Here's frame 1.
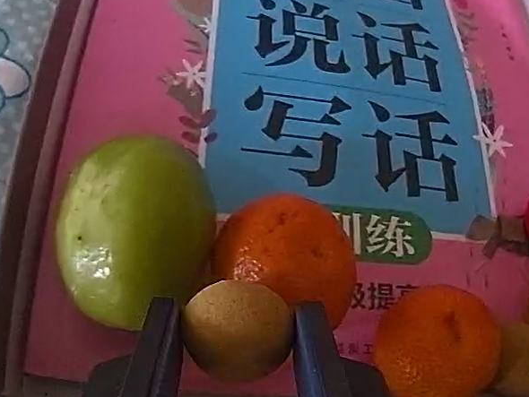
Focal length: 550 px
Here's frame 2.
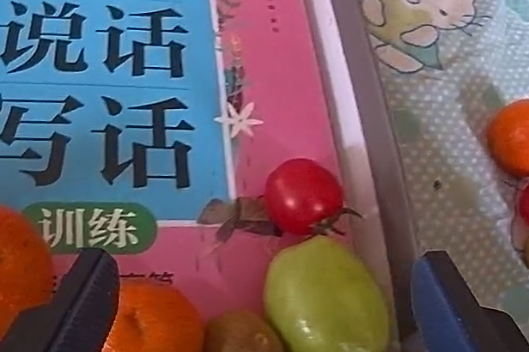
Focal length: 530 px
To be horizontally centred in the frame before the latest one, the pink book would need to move left.
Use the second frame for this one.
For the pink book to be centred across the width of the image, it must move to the right.
